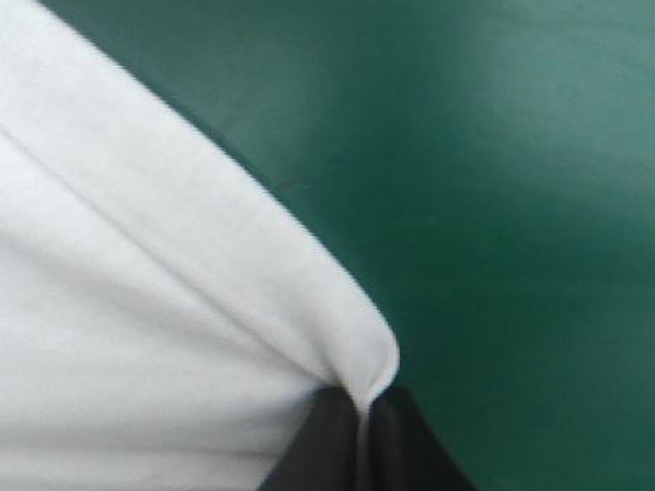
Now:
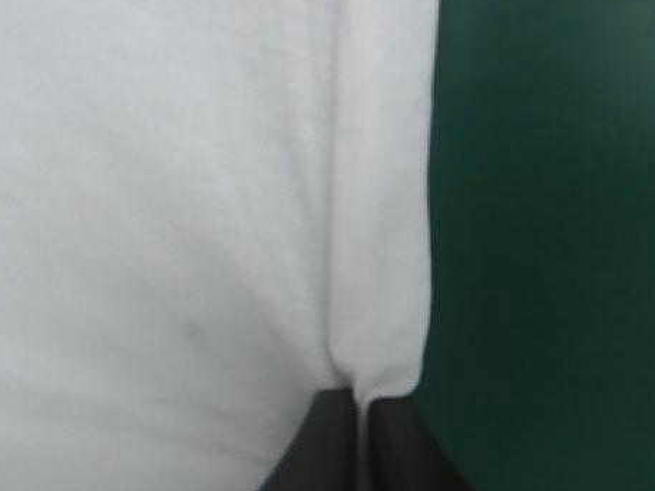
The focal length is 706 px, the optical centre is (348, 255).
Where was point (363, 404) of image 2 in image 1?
on the gripper
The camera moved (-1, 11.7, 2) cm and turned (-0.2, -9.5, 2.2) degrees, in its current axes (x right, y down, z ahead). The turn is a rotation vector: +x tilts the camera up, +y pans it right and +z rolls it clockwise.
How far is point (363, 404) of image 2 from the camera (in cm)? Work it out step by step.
Match in image 1: it moves with the camera, so can't triangulate
Depth: about 11.2 cm
